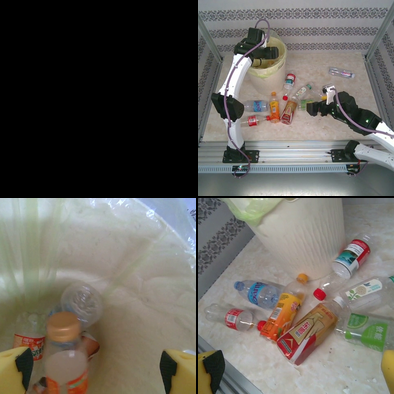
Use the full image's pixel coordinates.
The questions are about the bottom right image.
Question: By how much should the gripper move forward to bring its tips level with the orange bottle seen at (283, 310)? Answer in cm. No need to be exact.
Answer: approx. 28 cm

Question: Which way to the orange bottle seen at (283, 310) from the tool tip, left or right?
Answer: left

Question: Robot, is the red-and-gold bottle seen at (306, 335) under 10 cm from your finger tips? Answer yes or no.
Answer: no

